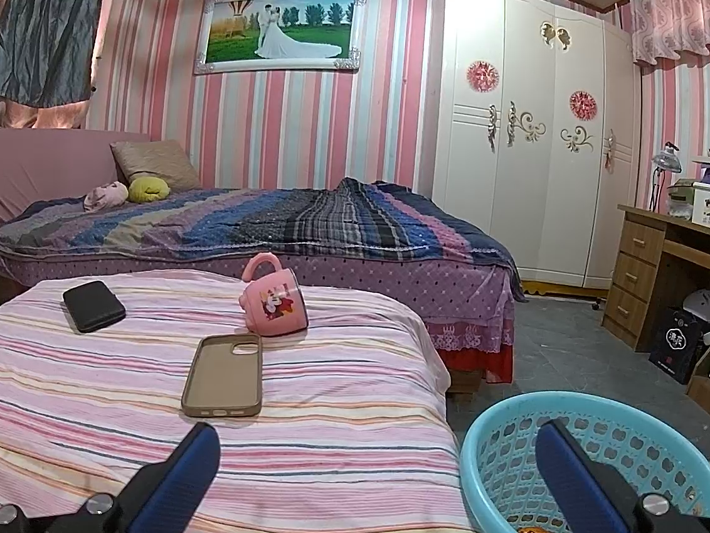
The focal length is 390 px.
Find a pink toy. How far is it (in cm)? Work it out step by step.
Location: (271, 301)
Endpoints: (240, 304), (298, 285)
Size in the image = √((298 − 240)² + (304 − 285)²) = 61 px
Actual size ≈ 7.5 cm
Distance = focal length × actual size / size in the image = 390 × 7.5 / 61 = 48.0 cm
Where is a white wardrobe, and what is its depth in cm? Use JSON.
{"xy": [532, 148], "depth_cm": 223.2}
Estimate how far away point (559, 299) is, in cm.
252.5
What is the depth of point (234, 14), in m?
2.306
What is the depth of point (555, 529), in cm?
38.2
